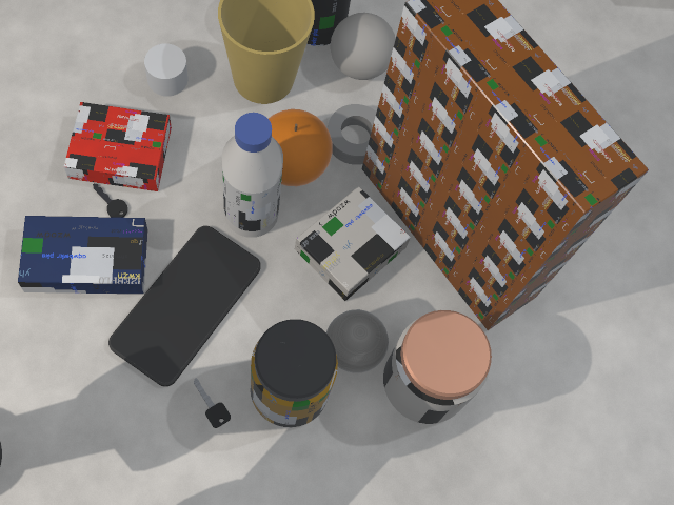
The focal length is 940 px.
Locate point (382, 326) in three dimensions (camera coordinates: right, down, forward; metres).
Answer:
(0.040, 0.065, 0.833)

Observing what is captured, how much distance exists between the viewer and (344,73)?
3.120 ft

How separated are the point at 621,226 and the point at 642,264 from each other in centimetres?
4.3

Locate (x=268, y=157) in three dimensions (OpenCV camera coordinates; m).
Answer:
(-0.057, -0.079, 0.780)

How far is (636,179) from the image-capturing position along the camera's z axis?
65.7 centimetres

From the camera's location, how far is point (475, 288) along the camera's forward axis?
0.859 meters

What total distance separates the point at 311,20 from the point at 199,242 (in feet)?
0.757

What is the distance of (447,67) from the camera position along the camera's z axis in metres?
0.689

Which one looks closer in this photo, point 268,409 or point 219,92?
point 268,409

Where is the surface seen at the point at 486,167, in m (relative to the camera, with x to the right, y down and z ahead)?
(0.113, -0.064, 0.721)

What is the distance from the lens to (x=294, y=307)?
0.879 metres

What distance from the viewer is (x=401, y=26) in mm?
714

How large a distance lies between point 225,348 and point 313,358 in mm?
135

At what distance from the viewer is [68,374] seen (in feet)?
2.741

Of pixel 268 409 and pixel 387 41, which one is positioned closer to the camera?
pixel 268 409

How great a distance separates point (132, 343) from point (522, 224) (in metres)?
0.363

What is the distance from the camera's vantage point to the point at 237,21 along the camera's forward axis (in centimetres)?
91.6

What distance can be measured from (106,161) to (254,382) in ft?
0.895

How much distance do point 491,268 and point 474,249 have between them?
0.022 metres

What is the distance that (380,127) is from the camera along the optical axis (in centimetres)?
84.6
